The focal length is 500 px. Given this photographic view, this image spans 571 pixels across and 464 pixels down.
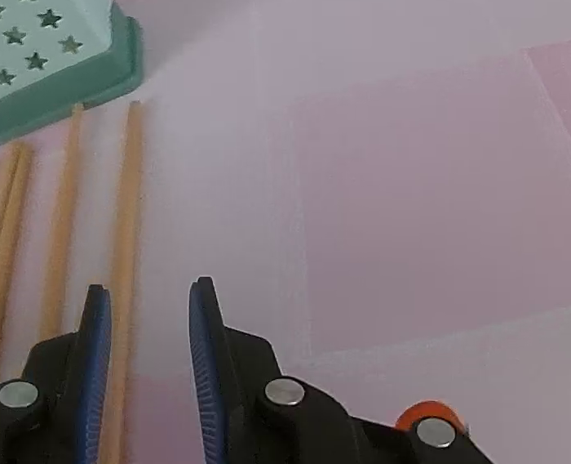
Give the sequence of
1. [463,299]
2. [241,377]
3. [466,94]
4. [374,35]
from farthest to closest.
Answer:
[374,35]
[466,94]
[463,299]
[241,377]

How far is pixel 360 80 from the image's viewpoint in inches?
7.13

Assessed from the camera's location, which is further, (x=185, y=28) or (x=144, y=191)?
(x=185, y=28)

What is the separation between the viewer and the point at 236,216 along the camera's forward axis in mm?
167

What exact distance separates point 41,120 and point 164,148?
2.91 inches

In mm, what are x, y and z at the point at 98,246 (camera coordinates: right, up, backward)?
(-68, -6, -175)

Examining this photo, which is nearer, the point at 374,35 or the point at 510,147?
the point at 510,147

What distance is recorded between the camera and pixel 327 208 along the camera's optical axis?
16.1 centimetres

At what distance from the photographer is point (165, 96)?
20.4 centimetres

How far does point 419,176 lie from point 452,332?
5.1 centimetres

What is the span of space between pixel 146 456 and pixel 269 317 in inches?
2.18

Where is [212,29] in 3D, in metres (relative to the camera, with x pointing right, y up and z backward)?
(-0.031, 0.093, -0.218)

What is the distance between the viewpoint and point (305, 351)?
14.1 cm

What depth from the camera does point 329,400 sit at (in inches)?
3.31

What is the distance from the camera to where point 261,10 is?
0.215 meters

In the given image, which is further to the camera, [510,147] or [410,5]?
[410,5]

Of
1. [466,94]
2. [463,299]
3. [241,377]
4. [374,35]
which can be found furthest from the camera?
[374,35]

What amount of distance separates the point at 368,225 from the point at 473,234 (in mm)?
33

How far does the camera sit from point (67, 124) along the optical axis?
8.39 inches

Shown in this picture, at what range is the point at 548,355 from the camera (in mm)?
123

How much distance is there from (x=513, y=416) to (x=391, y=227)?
0.221 feet

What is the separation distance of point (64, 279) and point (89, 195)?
37 mm

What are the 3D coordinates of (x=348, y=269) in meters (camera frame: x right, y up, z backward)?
(0.019, -0.011, -0.150)
